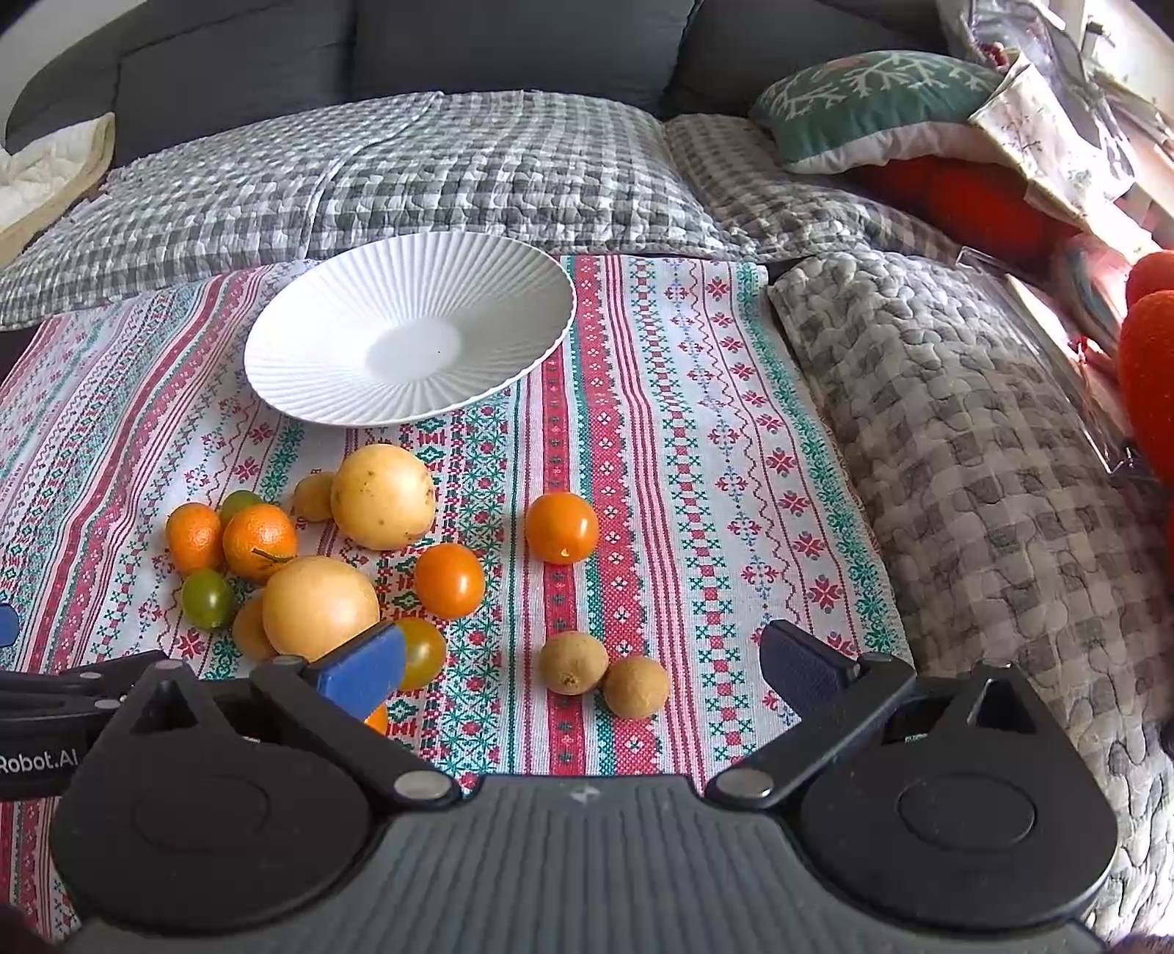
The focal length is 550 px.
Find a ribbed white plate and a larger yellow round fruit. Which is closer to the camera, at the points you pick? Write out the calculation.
Ribbed white plate: pixel (401, 329), depth: about 35.3 cm
Larger yellow round fruit: pixel (381, 492), depth: about 22.7 cm
Depths: 22.7 < 35.3
Closer to the camera: larger yellow round fruit
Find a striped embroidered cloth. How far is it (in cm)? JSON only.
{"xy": [670, 409], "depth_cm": 30.5}
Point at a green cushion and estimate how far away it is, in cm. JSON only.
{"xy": [894, 104], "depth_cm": 35.2}
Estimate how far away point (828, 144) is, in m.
0.404
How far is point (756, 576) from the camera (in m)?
0.245
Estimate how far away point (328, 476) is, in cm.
25.5
